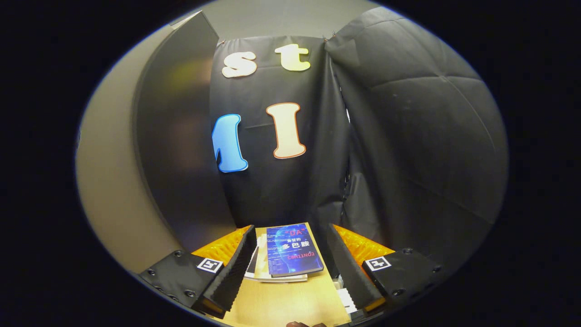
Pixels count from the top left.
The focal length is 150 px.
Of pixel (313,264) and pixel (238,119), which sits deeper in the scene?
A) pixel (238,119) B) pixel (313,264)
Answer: A
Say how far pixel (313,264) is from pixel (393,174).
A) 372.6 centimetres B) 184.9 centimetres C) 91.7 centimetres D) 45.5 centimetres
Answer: D
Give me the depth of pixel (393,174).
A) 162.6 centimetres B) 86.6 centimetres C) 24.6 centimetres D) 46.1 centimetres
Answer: D
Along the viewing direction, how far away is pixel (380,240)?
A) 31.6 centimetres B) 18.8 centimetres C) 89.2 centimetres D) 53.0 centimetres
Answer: D
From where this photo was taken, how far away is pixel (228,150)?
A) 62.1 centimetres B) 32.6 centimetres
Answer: A
